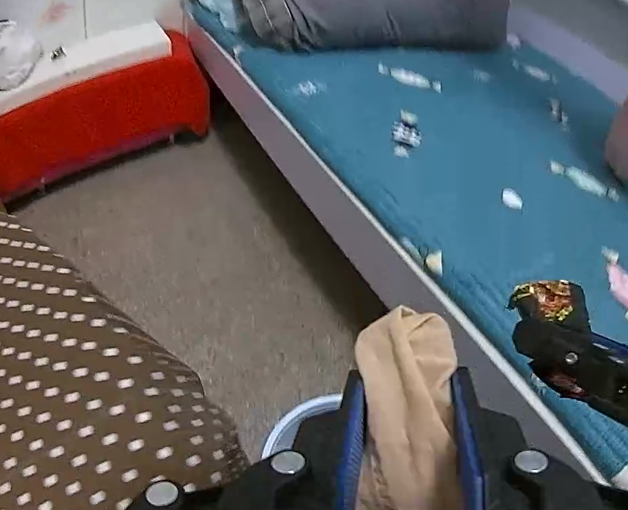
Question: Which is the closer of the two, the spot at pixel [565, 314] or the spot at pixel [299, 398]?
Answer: the spot at pixel [565, 314]

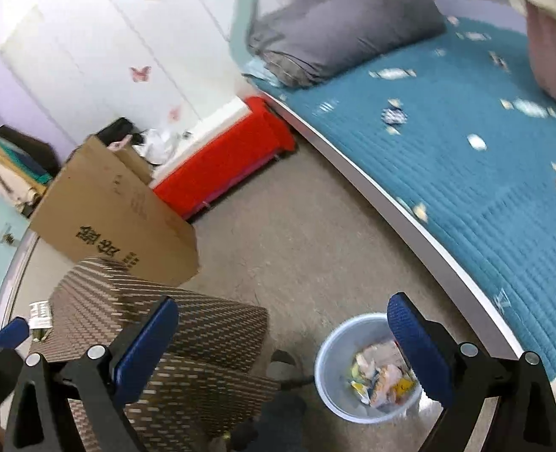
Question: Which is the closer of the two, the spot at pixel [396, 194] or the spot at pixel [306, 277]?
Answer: the spot at pixel [396, 194]

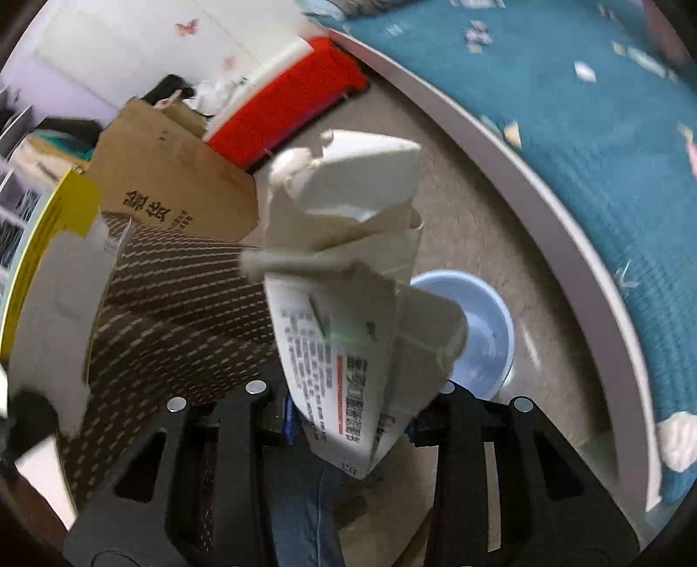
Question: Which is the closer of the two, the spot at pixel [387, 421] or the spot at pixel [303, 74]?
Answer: the spot at pixel [387, 421]

